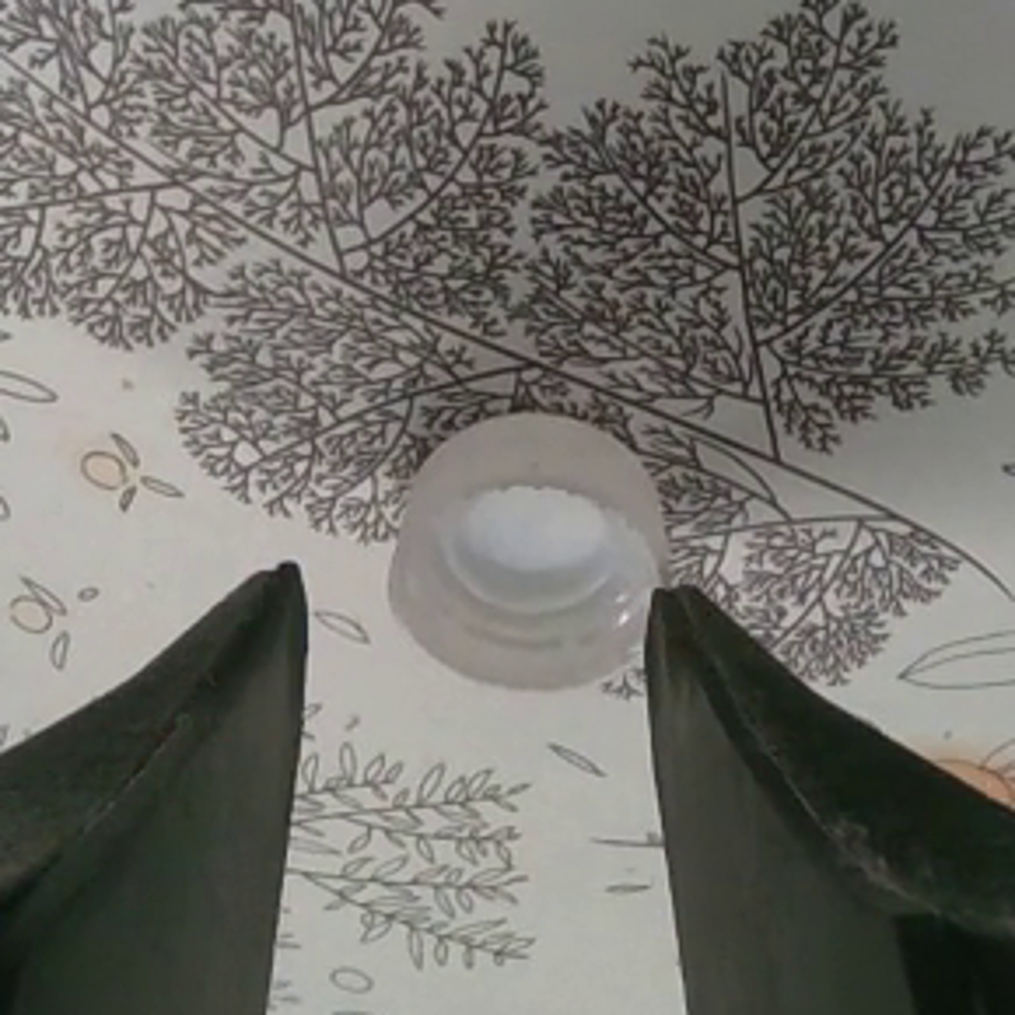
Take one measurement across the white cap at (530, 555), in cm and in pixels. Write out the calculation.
Real span: about 3.3 cm
Endpoints: (498, 685), (565, 416)
Span in pixels = sqrt((565 - 498)^2 + (685 - 416)^2) = 277 px
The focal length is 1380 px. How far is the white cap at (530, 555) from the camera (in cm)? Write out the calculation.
Distance from the camera = focal length * real span / span in pixels = 1380 * 3.3 / 277 = 16.4 cm
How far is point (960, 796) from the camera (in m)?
0.088
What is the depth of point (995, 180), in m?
0.133
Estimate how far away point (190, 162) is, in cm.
14.3
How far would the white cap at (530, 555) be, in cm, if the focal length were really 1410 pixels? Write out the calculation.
Distance from the camera = focal length * real span / span in pixels = 1410 * 3.3 / 277 = 16.8 cm
